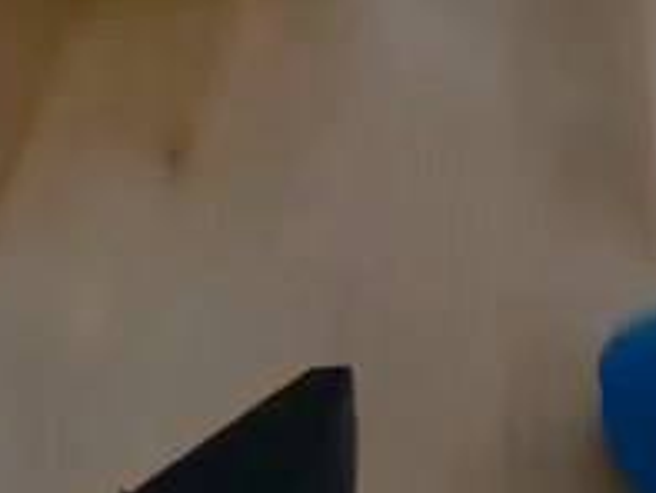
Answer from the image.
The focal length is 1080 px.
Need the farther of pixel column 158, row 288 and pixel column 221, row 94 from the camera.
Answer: pixel column 221, row 94
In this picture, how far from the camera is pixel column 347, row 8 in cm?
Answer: 34.6 cm
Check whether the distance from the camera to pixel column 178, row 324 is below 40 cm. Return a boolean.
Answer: true
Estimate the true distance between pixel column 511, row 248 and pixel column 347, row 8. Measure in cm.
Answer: 10.5 cm
